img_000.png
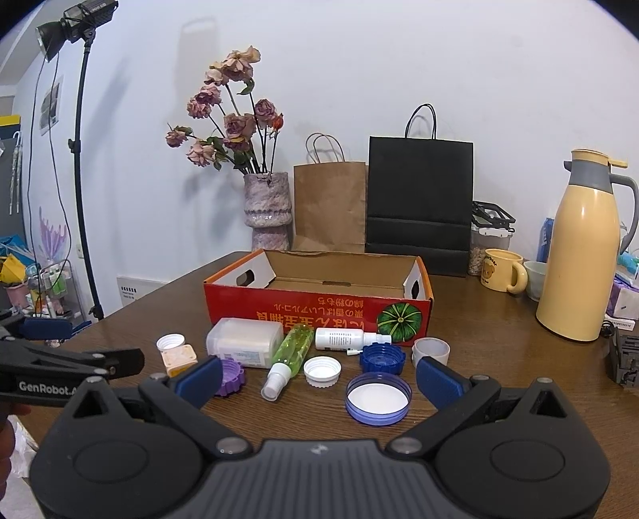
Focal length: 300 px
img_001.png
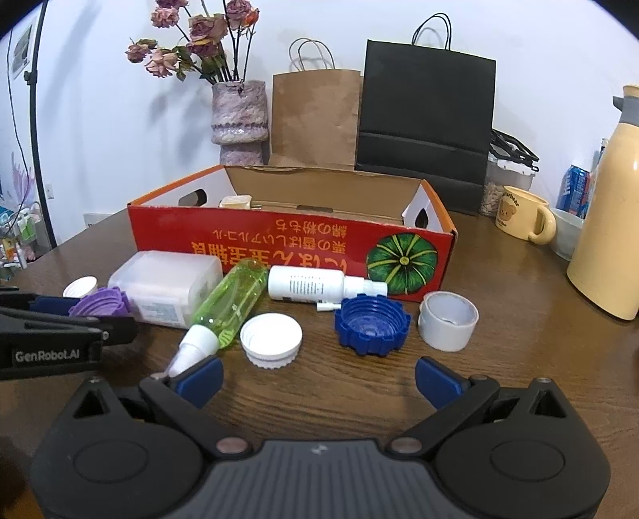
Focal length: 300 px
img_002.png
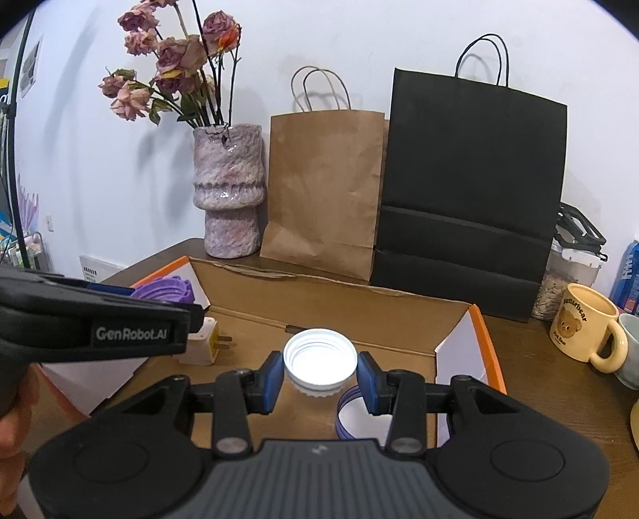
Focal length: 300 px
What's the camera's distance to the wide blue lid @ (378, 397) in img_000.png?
The wide blue lid @ (378, 397) in img_000.png appears at a camera distance of 29.2 centimetres.
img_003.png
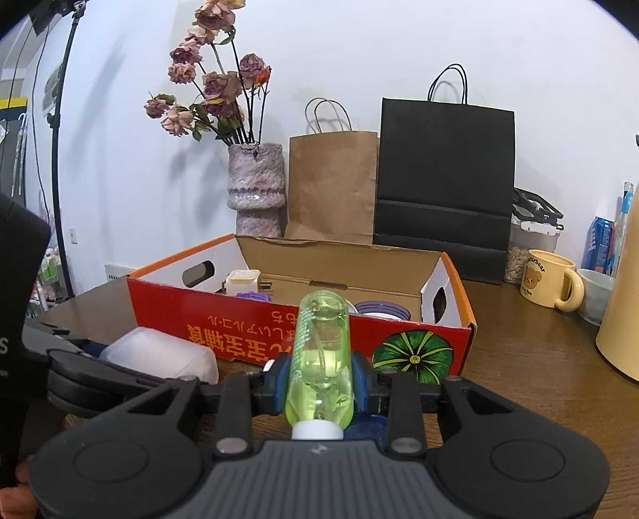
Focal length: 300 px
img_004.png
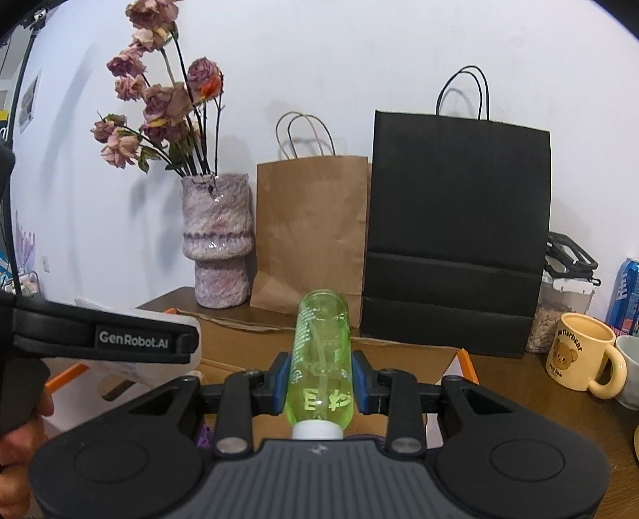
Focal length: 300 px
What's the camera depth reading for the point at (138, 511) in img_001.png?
The estimated depth of the point at (138, 511) in img_001.png from the camera is 3.1 centimetres.
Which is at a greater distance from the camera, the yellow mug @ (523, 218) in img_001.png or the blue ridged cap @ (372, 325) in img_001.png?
Seen from the camera, of the yellow mug @ (523, 218) in img_001.png and the blue ridged cap @ (372, 325) in img_001.png the further one is the yellow mug.
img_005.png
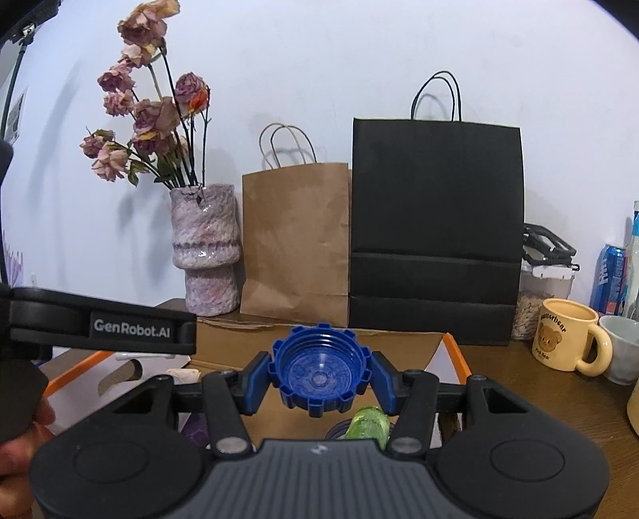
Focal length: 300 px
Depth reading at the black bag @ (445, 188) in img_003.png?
Looking through the camera, the black bag @ (445, 188) in img_003.png is about 47.3 centimetres away.
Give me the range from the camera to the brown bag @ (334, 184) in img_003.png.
The brown bag @ (334, 184) in img_003.png has a depth from the camera of 59.0 centimetres.
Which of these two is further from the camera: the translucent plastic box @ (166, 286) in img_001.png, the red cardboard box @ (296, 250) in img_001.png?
Ranking the translucent plastic box @ (166, 286) in img_001.png and the red cardboard box @ (296, 250) in img_001.png by depth, the farther comes out as the red cardboard box.
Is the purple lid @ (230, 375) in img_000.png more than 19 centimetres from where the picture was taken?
yes
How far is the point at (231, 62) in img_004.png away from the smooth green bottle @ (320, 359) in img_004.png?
The point at (231, 62) in img_004.png and the smooth green bottle @ (320, 359) in img_004.png sit about 65.2 centimetres from each other.
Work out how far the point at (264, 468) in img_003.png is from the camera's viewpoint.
Along the camera's viewing axis, the point at (264, 468) in img_003.png is 4.9 centimetres out.
